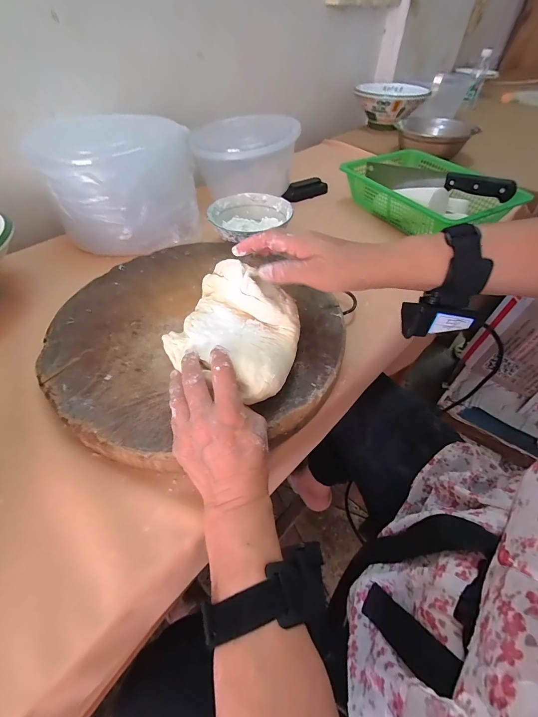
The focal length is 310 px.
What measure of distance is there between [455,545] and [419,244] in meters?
0.27

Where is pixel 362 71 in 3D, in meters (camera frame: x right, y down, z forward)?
(0.341, -1.047, 1.132)

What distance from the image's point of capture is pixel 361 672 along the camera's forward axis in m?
0.28

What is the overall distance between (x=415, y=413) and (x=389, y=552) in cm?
20.1

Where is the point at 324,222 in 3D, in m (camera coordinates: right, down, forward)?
(0.118, -0.291, 0.664)

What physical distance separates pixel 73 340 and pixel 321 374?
0.955ft

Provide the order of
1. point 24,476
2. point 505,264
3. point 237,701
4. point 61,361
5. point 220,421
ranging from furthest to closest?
point 61,361, point 24,476, point 505,264, point 220,421, point 237,701

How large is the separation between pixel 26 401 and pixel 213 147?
21.02 inches

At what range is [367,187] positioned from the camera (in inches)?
24.73

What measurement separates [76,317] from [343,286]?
326mm

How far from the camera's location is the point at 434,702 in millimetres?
164

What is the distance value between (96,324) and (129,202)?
0.23 meters

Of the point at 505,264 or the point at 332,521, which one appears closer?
the point at 505,264

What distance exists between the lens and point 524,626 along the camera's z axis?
161 mm

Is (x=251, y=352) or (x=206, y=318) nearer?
(x=251, y=352)

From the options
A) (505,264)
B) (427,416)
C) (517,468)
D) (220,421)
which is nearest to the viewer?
(220,421)

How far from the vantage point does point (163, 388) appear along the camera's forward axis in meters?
0.32

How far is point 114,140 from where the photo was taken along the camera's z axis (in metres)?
0.46

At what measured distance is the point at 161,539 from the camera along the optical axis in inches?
10.49

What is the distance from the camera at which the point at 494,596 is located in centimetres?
18.9

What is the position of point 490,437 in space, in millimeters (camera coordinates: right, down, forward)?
(733, 262, 1029)

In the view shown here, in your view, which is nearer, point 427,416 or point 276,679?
point 276,679

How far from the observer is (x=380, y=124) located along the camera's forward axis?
1.02 metres
